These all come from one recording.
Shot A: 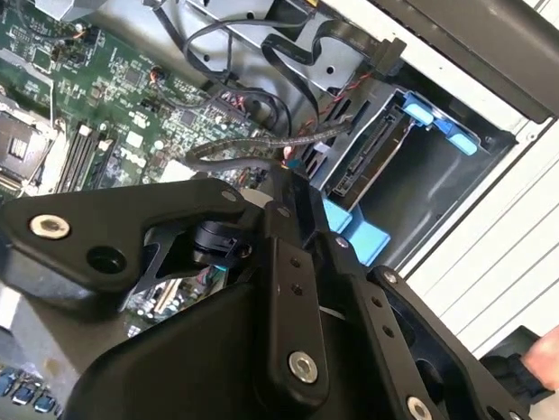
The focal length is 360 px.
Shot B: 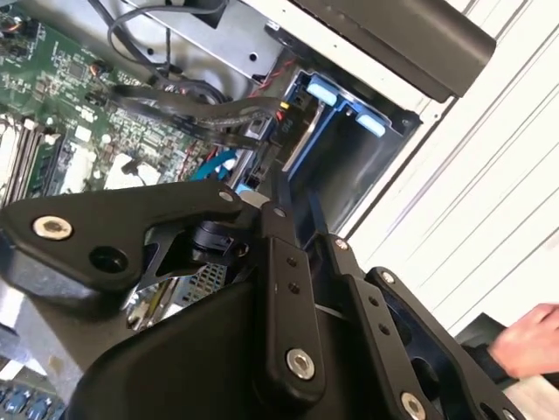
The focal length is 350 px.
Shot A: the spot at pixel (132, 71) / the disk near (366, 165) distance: 9.2 inches
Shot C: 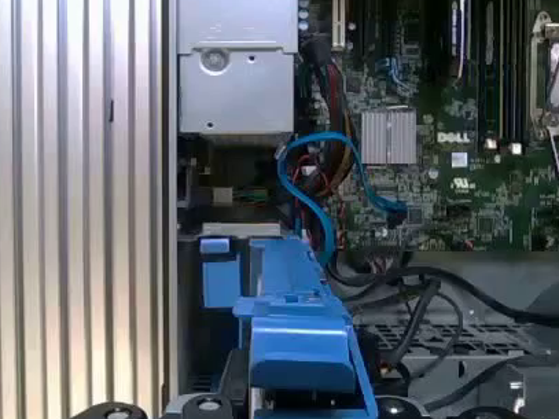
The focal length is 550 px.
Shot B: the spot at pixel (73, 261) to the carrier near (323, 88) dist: 5.8 inches
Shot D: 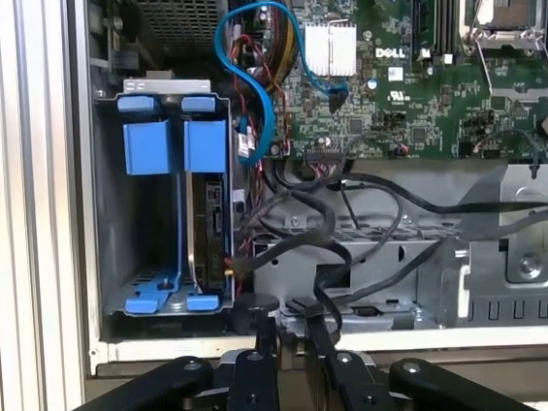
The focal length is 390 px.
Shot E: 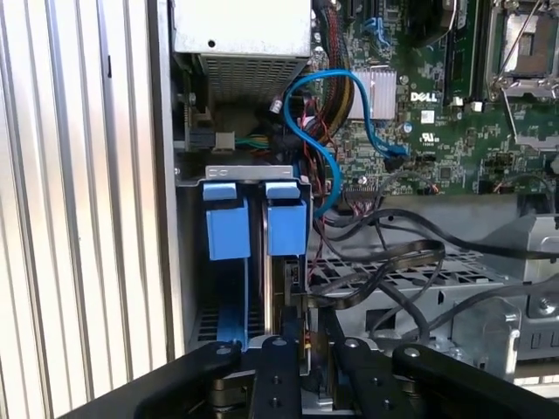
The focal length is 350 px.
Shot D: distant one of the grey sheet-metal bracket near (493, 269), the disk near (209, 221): the grey sheet-metal bracket
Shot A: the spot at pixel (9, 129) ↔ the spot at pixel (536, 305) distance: 24.3 inches
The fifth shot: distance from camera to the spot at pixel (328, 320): 5.5 inches
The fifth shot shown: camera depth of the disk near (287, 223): 7.1 inches
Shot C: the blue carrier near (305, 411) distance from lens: 4.1 inches
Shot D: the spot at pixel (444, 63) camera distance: 13.0 inches
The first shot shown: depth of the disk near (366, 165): 8.3 inches
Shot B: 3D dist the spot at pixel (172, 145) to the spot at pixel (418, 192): 10.1 inches
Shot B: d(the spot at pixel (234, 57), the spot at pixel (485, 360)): 25.7 inches
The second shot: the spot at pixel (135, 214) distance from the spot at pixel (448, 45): 6.2 inches
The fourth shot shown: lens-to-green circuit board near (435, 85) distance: 13.7 inches
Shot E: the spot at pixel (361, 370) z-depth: 3.5 inches
